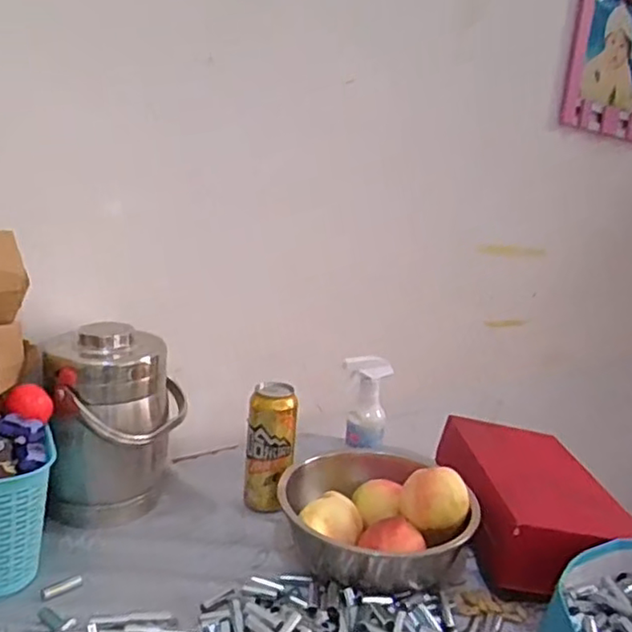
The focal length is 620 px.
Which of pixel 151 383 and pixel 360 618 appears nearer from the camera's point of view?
pixel 360 618

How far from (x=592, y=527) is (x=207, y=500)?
50.2 cm

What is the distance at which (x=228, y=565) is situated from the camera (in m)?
0.752

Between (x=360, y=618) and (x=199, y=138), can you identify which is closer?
(x=360, y=618)

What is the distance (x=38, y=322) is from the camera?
35.49 inches

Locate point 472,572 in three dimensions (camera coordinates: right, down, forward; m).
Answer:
(0.195, 0.318, 0.780)

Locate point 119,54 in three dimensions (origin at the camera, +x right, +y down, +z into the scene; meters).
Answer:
(-0.281, -0.375, 0.889)

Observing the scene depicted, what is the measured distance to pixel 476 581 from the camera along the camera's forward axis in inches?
30.42

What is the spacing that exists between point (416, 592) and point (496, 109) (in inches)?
43.02

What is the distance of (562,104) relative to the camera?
1.313 m

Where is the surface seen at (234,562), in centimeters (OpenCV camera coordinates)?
(-9.5, 29.0, 75.6)

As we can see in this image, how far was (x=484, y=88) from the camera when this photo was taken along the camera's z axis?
139.0cm

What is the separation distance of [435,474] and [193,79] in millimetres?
668

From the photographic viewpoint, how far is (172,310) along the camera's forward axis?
1.000m

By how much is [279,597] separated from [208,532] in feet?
0.558

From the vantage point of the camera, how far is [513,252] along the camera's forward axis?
1.415 m

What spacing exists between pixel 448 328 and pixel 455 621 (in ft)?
2.839

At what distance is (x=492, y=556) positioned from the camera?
0.736 metres

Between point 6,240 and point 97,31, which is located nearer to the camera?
point 6,240

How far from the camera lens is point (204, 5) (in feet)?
2.986

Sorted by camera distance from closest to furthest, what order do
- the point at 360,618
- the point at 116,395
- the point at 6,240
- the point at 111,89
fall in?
the point at 360,618
the point at 6,240
the point at 116,395
the point at 111,89

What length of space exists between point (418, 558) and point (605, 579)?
190mm

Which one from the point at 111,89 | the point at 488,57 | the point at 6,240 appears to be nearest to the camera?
the point at 6,240
